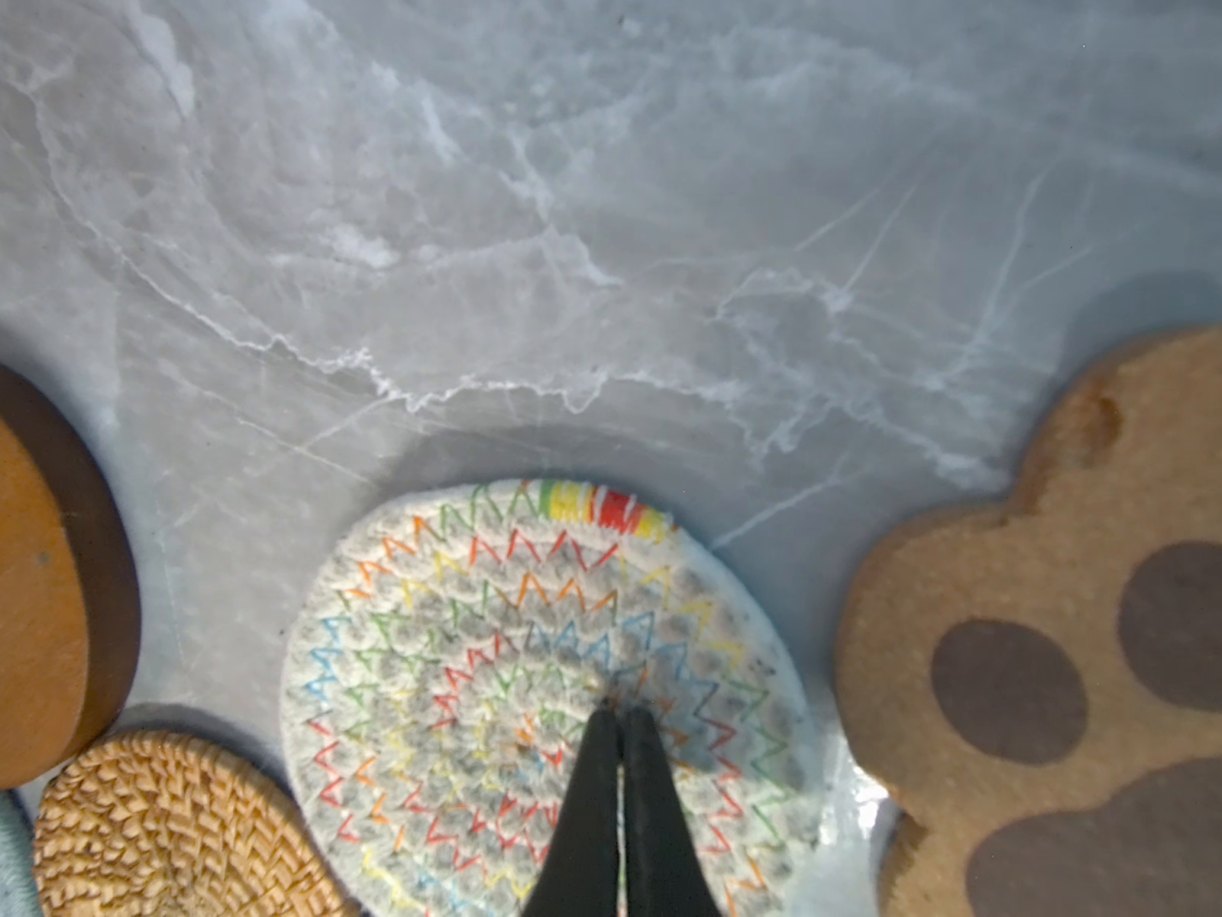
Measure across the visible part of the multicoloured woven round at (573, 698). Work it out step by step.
Actual size ≈ 10.6 cm
Edge pixels: (282, 698), (804, 698)
Size in pixels = 804 − 282 = 522 px
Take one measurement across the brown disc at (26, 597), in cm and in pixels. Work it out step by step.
Actual size ≈ 9.9 cm
Edge pixels: (26, 381), (26, 781)
Size in pixels = 781 − 381 = 400 px
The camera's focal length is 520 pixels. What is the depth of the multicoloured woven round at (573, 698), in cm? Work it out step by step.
Distance from the camera = focal length × actual size / size in pixels = 520 × 10.6 / 522 = 10.6 cm
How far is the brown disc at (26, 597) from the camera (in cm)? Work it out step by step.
Distance from the camera = focal length × actual size / size in pixels = 520 × 9.9 / 400 = 12.9 cm
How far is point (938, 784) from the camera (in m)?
0.085
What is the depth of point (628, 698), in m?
0.095
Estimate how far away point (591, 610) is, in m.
0.094
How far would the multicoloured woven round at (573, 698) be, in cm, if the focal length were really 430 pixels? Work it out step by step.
Distance from the camera = focal length × actual size / size in pixels = 430 × 10.6 / 522 = 8.7 cm
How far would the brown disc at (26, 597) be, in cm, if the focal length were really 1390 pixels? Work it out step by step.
Distance from the camera = focal length × actual size / size in pixels = 1390 × 9.9 / 400 = 34.4 cm
